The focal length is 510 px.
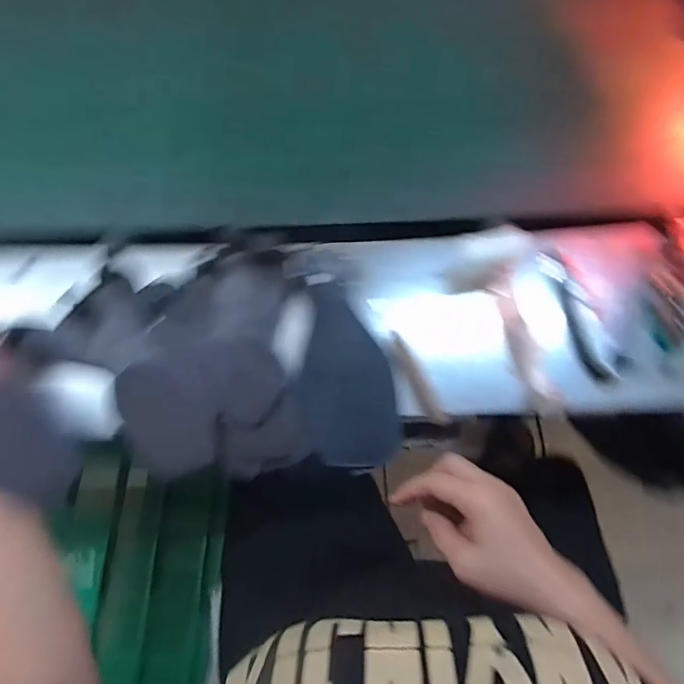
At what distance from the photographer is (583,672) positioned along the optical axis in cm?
28.4

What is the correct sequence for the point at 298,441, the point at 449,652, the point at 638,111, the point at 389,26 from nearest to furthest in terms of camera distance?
the point at 449,652 < the point at 298,441 < the point at 638,111 < the point at 389,26

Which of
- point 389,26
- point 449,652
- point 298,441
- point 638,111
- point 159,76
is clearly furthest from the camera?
point 159,76

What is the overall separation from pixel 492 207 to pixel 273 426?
466mm

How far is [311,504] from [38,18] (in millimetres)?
897

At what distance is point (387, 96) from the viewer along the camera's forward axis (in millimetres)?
733

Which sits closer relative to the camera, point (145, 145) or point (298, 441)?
point (298, 441)

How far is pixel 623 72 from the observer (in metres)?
0.615

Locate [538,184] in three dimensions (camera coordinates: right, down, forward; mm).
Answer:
(280, -229, 704)

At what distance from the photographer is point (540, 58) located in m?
0.662

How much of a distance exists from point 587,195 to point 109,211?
2.883 feet

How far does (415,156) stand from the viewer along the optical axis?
2.488 ft

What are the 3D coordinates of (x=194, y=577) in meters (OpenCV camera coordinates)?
(-0.187, 0.293, 0.697)

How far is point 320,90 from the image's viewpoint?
29.02 inches

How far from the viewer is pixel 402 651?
0.300m

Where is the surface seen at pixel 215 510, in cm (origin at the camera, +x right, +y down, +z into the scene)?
(-16.6, 21.5, 70.9)

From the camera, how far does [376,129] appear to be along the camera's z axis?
752mm

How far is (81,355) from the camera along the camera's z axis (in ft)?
1.766

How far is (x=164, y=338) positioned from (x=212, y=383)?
0.222 feet

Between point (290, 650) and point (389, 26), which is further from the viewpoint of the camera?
point (389, 26)

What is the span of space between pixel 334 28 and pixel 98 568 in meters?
0.798

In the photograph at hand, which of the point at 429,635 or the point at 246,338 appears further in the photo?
the point at 246,338

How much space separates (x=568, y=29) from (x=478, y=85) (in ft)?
0.430
